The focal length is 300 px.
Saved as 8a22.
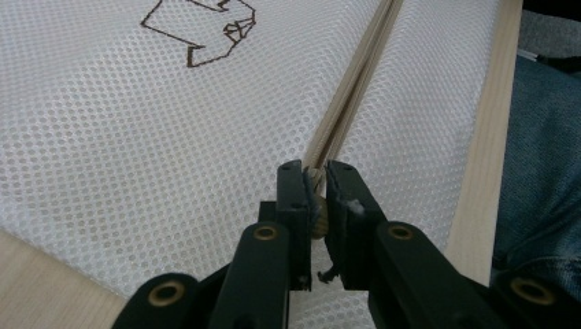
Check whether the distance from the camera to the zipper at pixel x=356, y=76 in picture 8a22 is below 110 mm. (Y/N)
N
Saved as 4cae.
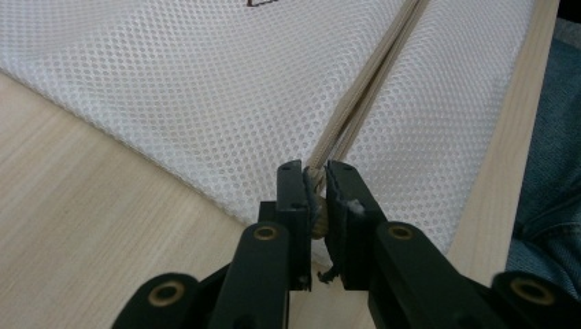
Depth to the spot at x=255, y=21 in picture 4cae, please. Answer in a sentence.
The depth is 189 mm.
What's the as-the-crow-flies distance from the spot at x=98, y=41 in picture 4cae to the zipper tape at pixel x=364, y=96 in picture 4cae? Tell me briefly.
Straight line: 151 mm.
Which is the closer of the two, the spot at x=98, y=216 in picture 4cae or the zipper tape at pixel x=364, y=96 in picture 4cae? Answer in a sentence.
Pretty sure it's the spot at x=98, y=216 in picture 4cae.
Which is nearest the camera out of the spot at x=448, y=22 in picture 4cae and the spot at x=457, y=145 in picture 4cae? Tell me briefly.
The spot at x=457, y=145 in picture 4cae, I think.
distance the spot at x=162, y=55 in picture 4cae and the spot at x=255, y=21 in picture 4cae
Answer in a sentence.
It comes to 62 mm.
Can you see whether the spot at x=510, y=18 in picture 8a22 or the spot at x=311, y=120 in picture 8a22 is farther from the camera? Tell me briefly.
Farther: the spot at x=510, y=18 in picture 8a22
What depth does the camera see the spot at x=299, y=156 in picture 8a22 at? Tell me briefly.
Maybe 140 mm.
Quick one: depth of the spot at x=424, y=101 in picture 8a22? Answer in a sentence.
The depth is 170 mm.
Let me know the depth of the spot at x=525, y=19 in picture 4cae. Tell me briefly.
Somewhere near 206 mm.
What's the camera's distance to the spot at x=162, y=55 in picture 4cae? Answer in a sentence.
The depth is 169 mm.
